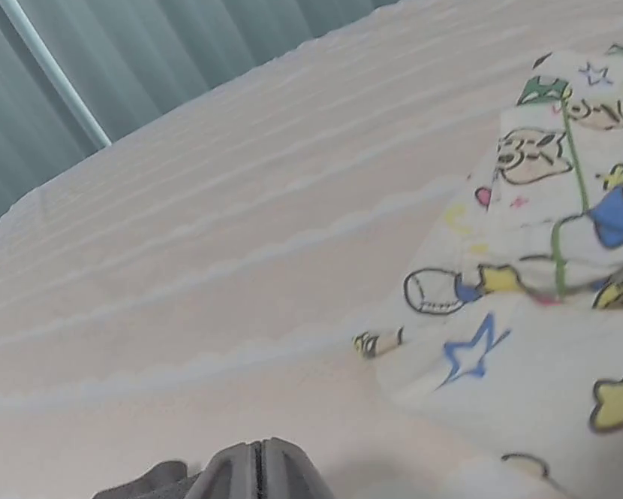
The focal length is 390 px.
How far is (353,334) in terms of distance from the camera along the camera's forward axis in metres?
0.166

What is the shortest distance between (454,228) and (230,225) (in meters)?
0.172

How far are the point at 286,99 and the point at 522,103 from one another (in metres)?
0.346

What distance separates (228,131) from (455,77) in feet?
1.005

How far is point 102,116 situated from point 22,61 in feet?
1.263

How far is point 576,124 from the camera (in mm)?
185

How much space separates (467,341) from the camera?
0.115m

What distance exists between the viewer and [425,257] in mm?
170

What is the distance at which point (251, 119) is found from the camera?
20.11 inches

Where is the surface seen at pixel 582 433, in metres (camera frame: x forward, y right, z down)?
(0.082, 0.068, 0.044)

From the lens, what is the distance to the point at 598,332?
0.315 ft

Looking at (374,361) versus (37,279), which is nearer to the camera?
(374,361)

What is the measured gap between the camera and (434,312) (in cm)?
13.9

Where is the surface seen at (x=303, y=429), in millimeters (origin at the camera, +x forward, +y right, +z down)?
(140, -2, 68)

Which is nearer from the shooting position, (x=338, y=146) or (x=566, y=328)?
(x=566, y=328)

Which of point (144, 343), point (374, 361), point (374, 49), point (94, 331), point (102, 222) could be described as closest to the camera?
point (374, 361)

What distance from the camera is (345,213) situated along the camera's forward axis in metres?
0.241

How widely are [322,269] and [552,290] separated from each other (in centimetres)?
11.6

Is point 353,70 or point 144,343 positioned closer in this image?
point 144,343

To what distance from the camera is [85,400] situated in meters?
0.196

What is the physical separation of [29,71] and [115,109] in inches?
15.05

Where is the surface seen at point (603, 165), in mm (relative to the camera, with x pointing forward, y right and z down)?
(154, 132, -36)

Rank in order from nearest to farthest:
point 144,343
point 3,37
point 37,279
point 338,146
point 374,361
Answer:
point 374,361
point 144,343
point 338,146
point 37,279
point 3,37
